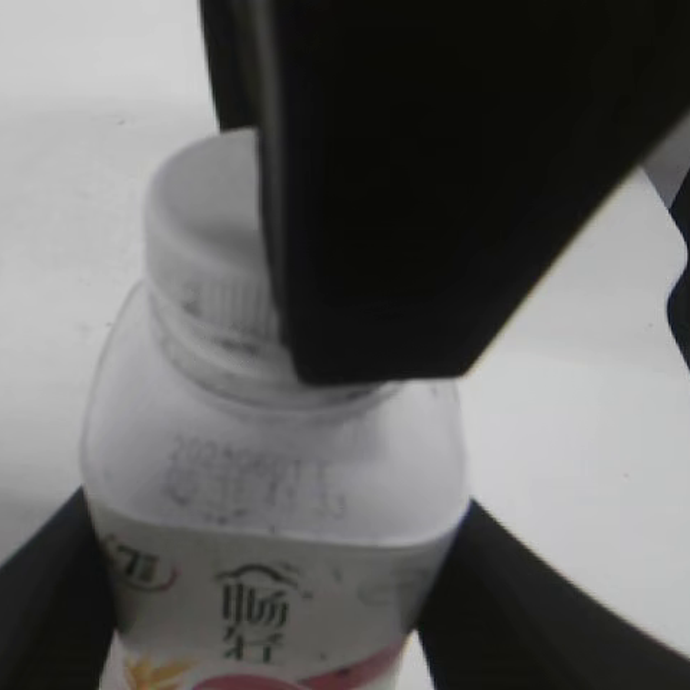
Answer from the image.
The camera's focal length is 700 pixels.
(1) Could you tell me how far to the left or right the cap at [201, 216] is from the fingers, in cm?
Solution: Left: 0.9 cm
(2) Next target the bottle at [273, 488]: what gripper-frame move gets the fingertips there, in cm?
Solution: Right: 0.0 cm / up: 2.6 cm / back: 2.6 cm
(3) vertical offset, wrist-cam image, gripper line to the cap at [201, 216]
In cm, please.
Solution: Up: 5.7 cm
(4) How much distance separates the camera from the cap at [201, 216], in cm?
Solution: 8.5 cm
